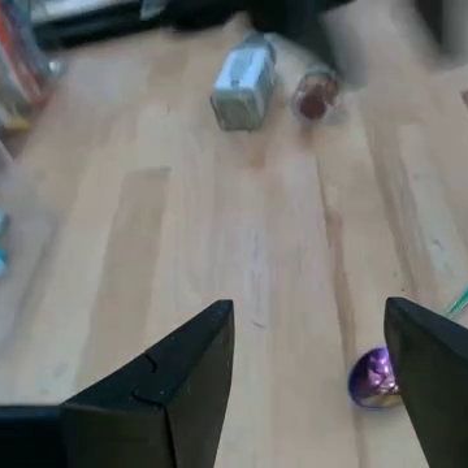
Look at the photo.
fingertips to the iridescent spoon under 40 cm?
Yes

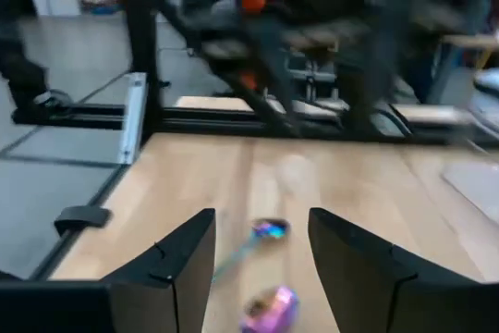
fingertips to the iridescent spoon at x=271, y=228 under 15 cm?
No

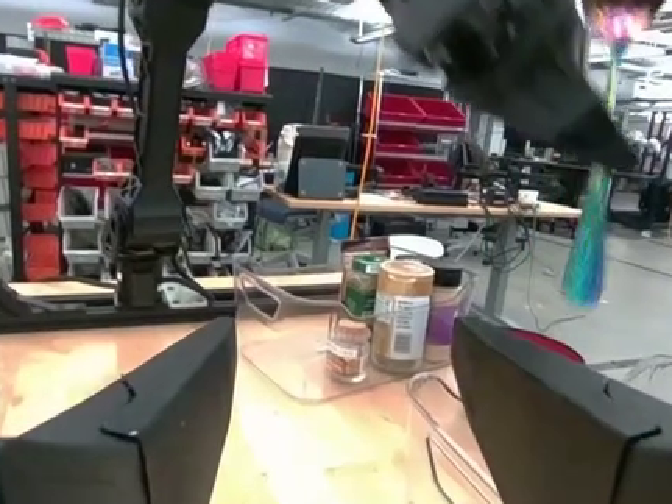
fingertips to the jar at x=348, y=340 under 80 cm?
Yes

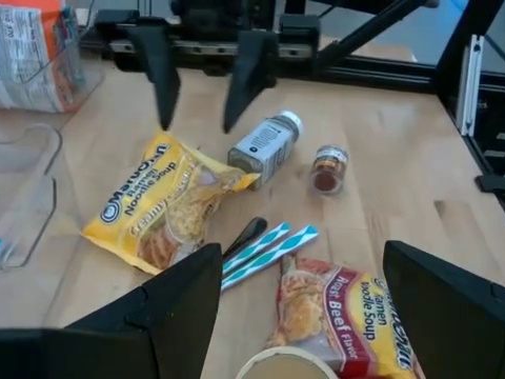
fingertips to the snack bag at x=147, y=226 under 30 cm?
Yes

